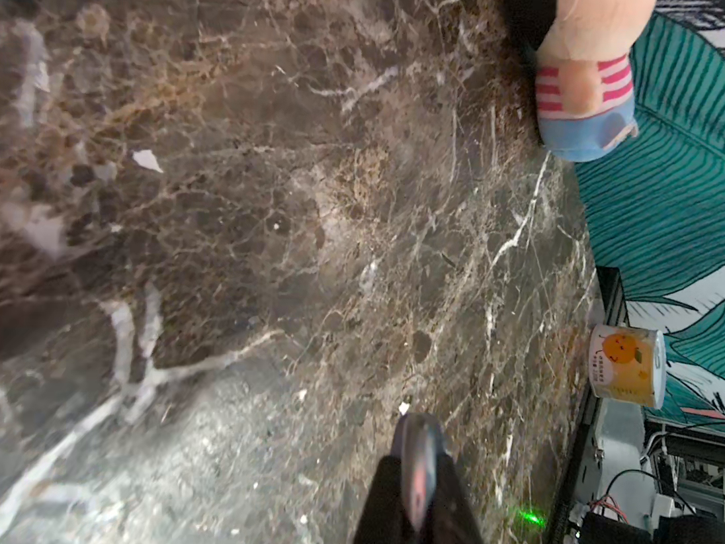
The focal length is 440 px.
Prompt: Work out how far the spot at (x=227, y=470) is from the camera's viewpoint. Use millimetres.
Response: 161

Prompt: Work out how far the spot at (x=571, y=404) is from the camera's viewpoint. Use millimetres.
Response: 423

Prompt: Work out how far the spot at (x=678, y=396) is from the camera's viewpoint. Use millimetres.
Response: 624

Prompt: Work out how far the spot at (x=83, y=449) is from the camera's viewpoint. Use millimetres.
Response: 131

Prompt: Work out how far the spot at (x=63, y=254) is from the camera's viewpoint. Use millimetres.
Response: 124

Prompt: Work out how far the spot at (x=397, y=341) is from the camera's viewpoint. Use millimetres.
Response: 224

